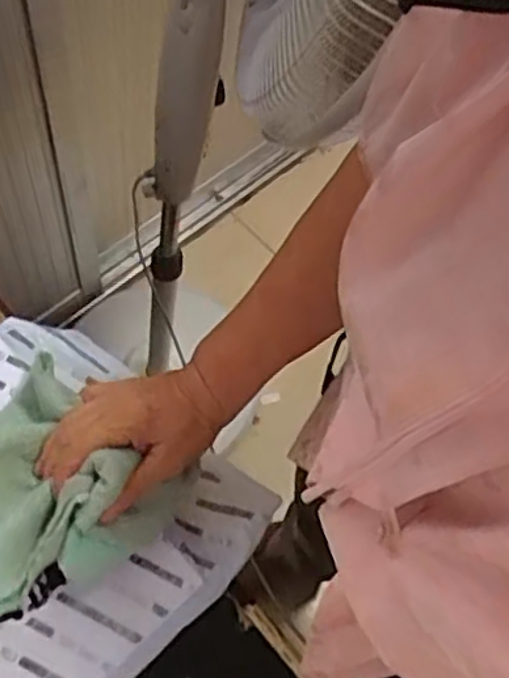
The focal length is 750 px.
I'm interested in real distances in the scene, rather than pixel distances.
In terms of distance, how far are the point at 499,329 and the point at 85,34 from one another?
867 mm

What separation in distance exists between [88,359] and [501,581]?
42.8cm

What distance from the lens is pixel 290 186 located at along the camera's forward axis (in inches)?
65.88

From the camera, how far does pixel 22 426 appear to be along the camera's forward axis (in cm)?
56.4

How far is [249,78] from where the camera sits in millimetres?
584

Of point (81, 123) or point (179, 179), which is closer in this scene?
point (179, 179)

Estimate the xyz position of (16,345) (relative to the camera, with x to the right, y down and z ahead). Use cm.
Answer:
(-19.7, 0.5, 61.8)

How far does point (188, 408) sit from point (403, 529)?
0.239 meters

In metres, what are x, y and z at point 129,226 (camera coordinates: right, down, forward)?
(-0.236, -0.212, 1.389)

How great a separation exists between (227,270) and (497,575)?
1.410 metres

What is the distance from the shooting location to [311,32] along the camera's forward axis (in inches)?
18.63

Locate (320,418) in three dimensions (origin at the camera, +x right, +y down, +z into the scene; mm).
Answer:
(47, 56, 556)

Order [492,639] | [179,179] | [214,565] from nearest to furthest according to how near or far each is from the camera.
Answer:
1. [492,639]
2. [214,565]
3. [179,179]

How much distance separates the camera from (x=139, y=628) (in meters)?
0.540

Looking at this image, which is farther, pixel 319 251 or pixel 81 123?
pixel 81 123

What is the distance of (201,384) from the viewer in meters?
0.537

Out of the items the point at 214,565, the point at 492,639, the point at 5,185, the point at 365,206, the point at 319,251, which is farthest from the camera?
the point at 5,185

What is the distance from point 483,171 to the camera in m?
0.276

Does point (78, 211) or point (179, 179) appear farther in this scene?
point (78, 211)

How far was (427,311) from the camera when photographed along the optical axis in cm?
29.4

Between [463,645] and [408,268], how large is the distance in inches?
5.31

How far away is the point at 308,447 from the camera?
549 mm

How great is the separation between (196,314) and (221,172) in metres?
0.312
